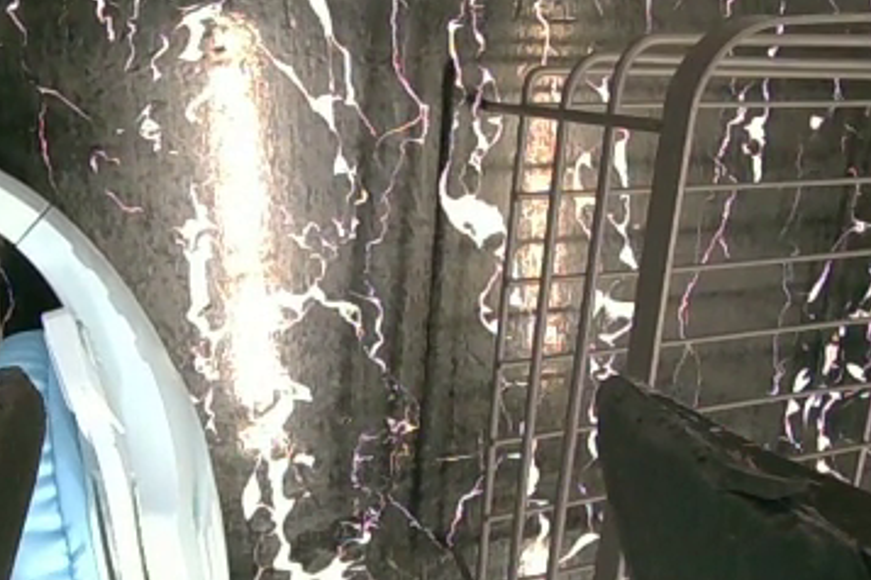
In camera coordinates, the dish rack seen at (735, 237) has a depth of 15.1 inches.
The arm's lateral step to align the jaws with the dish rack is 6.4 inches to the right.
